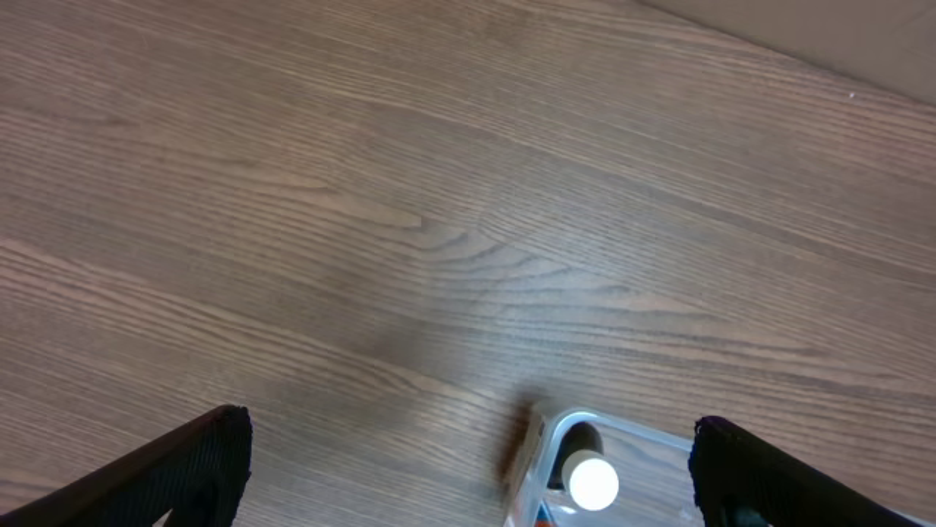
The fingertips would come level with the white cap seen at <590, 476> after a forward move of 13 cm.
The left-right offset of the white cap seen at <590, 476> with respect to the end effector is 7 cm right.
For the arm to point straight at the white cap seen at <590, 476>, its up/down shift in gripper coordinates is 16 cm down.
